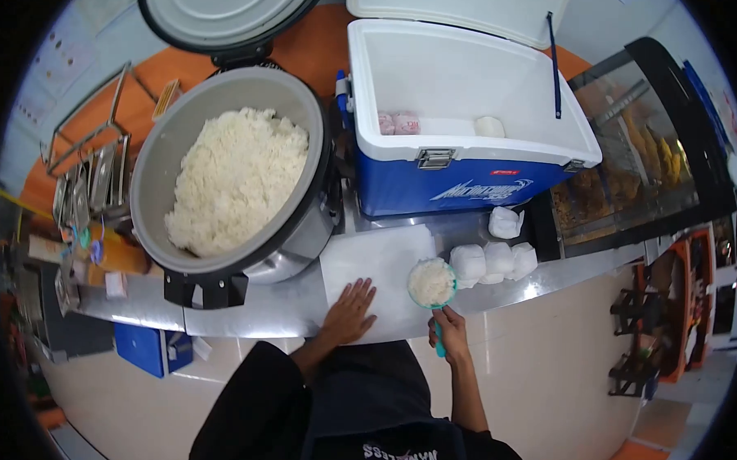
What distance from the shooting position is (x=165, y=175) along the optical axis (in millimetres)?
365

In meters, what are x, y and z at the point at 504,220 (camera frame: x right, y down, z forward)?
(0.366, -0.029, 0.606)

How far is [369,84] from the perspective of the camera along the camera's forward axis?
0.319m

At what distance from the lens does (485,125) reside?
0.632 m

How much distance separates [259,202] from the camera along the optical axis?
0.400 m

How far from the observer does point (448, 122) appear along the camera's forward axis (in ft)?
2.187

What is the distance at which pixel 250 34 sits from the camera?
29.8 centimetres

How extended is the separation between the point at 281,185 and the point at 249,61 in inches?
9.99

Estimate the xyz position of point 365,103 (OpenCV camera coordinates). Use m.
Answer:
(-0.005, -0.170, 0.305)

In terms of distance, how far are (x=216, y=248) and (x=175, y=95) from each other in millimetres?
541

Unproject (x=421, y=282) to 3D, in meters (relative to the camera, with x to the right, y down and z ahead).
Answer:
(0.102, 0.101, 0.468)

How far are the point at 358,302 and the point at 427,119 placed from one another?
1.765ft

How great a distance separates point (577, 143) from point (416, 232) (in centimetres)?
45.8

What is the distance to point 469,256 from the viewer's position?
21.44 inches

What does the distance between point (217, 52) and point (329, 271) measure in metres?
0.543

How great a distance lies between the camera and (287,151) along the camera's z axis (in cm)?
41.9

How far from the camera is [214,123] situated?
42.3 cm

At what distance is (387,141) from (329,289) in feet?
1.321
